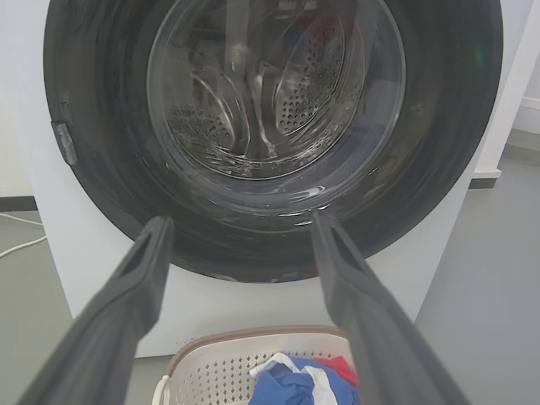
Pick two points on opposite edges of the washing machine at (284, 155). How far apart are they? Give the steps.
Real size ≈ 53.5 cm
Edge pixels: (24, 155), (473, 155)
Apparent size = 473 - 24 = 449 px
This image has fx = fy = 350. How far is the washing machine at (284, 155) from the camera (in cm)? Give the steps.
Depth = focal length · real size / apparent size = 350 · 53.5 / 449 = 41.7 cm
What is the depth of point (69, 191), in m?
0.433
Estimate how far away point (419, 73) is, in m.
0.391
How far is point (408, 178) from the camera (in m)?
0.440
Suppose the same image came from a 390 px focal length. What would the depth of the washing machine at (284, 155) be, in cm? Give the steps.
Depth = focal length · real size / apparent size = 390 · 53.5 / 449 = 46.5 cm
